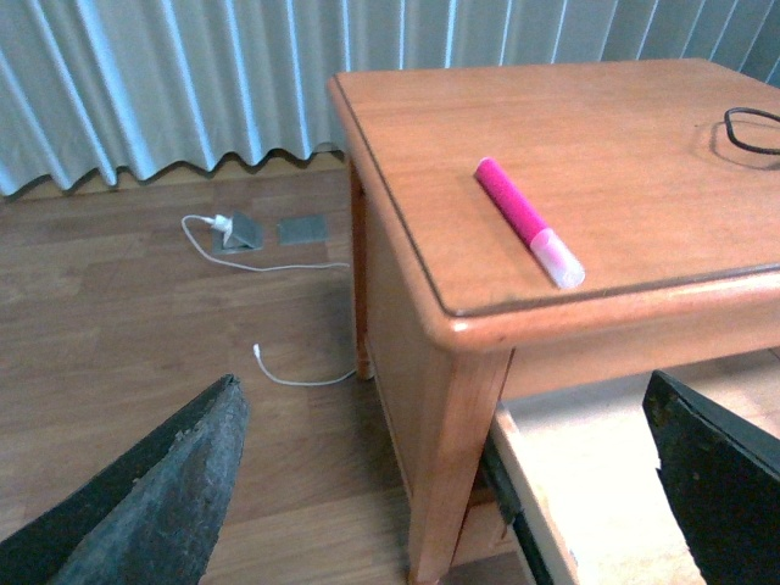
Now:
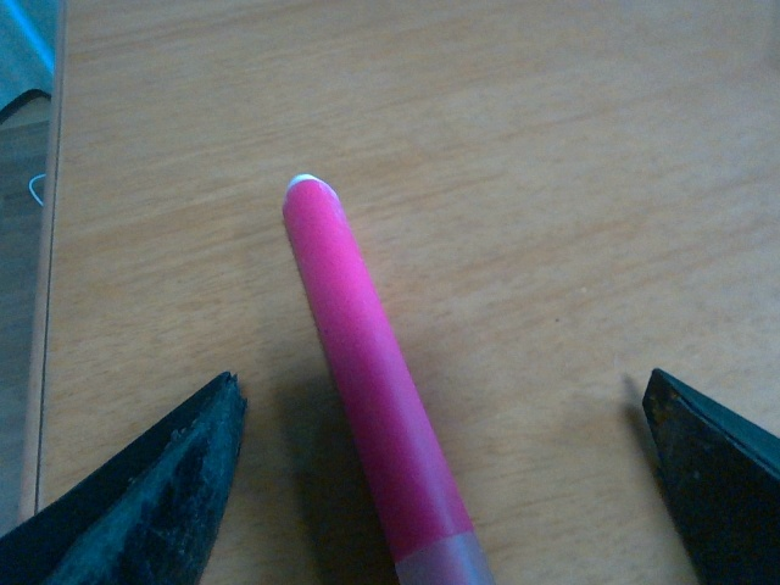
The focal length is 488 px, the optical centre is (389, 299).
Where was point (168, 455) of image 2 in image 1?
on the gripper
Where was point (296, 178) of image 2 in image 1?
[479, 162]
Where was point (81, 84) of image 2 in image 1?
[368, 126]
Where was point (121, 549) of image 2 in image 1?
on the gripper
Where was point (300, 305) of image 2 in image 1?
[485, 197]
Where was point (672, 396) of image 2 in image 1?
on the gripper
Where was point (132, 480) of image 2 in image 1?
on the gripper
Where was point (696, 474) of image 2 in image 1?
on the gripper
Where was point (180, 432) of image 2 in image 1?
on the gripper
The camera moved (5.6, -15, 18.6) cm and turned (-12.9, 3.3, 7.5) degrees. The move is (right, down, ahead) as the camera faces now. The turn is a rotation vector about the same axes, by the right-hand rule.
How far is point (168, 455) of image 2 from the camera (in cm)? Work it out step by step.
Same point in image 1: it moves with the camera, so can't triangulate
Estimated depth: about 7.3 cm
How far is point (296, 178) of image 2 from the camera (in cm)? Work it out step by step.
Same point in image 1: (479, 162)
Lens distortion: small
Without the rotation = (479, 162) rotated by (12.9, -3.3, -7.5) degrees = (430, 25)
Shift in y = 25 - 178 = -153 px
Pixels from centre = 25 - 299 = -274 px
Depth = (focal length * move down - pixels from centre * move ahead) / shift = (488 * (-15) - (-274) * 18.6) / (-153) = (-7320 - (-5096.4)) / (-153) = -2223.6 / (-153) = 14.5 cm
